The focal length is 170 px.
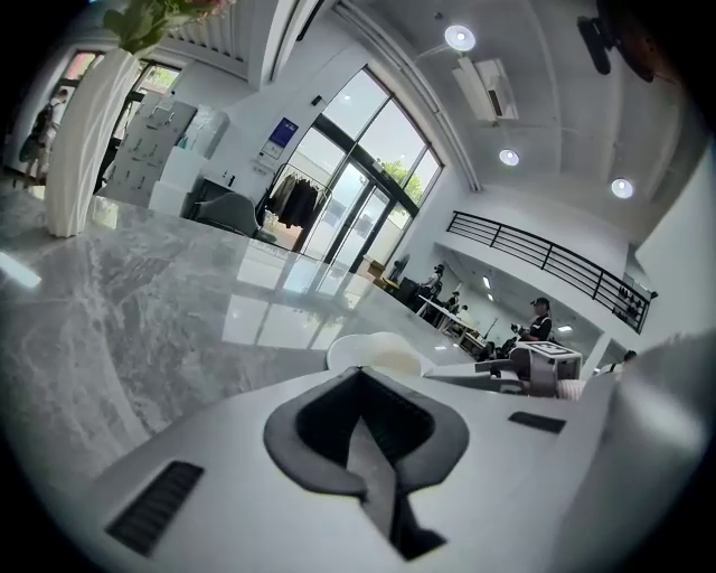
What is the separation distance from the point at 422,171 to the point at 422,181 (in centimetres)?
27.8

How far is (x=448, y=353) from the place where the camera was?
18.97 inches

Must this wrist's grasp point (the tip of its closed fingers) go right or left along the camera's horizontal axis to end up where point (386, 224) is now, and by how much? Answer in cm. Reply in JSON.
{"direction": "right", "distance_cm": 73.9}

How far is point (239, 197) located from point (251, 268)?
1.260 m

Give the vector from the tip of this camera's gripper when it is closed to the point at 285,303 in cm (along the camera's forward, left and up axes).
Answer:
(15.2, 12.4, 2.4)

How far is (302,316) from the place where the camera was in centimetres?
26.1

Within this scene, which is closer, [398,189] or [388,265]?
[398,189]

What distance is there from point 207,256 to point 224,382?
233 mm

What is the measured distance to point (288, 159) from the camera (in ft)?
7.440

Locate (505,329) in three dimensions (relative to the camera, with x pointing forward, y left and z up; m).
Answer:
(4.950, -5.397, -1.610)

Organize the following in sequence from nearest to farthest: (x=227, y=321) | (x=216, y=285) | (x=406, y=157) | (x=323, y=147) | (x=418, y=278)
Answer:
(x=227, y=321), (x=216, y=285), (x=323, y=147), (x=406, y=157), (x=418, y=278)

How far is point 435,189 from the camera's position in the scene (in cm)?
411.9

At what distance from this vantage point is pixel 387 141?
3.158m

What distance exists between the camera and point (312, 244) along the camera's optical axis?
345.0 cm

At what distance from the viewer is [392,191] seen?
12.382ft

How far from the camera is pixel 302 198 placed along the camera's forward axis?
240.5cm

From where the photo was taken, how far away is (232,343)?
0.140 m

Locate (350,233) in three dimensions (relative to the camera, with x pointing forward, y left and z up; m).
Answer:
(3.798, 0.156, 1.207)

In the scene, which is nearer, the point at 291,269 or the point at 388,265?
the point at 291,269

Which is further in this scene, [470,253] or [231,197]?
[470,253]

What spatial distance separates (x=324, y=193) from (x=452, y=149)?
3810 mm

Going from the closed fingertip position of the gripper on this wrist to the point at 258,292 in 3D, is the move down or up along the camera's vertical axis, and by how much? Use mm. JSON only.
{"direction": "up", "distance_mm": 42}

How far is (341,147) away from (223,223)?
2927 millimetres

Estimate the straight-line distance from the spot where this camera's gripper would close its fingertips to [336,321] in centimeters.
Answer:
20.1

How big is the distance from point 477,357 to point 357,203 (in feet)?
15.822

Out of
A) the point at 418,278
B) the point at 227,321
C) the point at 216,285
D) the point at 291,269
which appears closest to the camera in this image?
the point at 227,321

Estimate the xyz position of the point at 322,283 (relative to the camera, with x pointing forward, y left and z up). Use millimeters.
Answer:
(450, 94, 5)
